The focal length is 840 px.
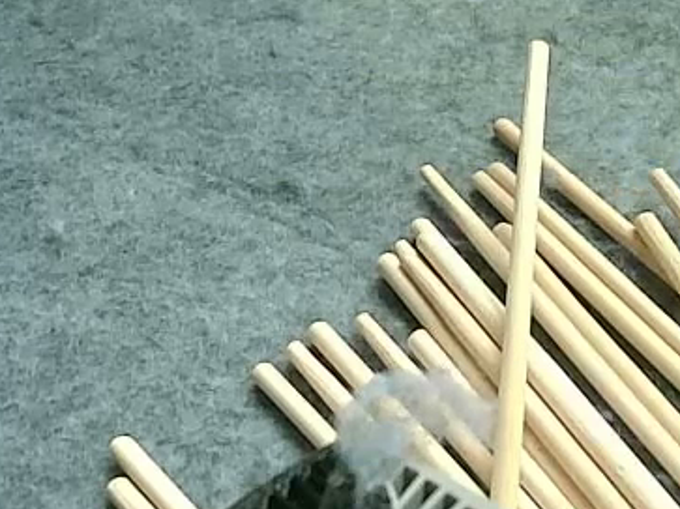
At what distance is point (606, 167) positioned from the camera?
229 mm

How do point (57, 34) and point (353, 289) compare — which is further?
point (57, 34)

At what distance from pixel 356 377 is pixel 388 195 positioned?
57mm

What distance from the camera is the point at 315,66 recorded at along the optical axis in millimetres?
256

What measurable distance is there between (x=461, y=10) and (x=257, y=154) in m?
0.083

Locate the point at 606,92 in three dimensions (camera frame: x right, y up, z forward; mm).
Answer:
(77, 47, 245)

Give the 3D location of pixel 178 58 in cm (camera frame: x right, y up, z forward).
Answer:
(-4.7, 5.7, 26.0)

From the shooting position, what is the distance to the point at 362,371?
0.190 m

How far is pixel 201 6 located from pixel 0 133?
72 mm

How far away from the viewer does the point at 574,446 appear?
0.175 m

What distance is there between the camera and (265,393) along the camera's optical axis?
0.637ft

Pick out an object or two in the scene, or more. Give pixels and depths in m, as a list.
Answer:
- chopsticks (634, 382): 0.186 m

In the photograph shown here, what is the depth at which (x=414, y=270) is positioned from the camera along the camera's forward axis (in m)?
0.204

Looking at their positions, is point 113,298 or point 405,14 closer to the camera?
point 113,298

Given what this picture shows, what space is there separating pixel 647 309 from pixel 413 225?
61 millimetres

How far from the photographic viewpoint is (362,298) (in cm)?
20.8

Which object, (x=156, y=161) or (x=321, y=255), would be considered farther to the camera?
(x=156, y=161)

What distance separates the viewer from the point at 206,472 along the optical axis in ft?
0.604
